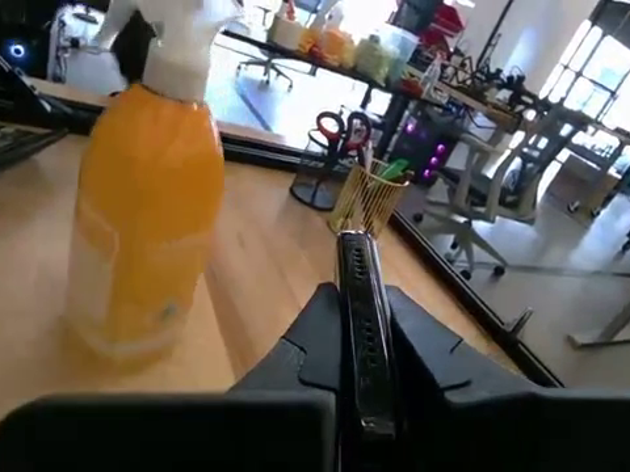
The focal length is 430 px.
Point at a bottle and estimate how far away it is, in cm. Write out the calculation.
Location: (147, 211)
Edges: (79, 171), (222, 186)
Size in pixels = √((222 - 79)² + (186 - 171)²) = 144 px
Physical size ≈ 8.1 cm
Distance from the camera = focal length · physical size / size in pixels = 430 · 8.1 / 144 = 24.2 cm
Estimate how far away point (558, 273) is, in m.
3.424
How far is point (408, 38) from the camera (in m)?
2.542
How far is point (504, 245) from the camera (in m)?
3.489
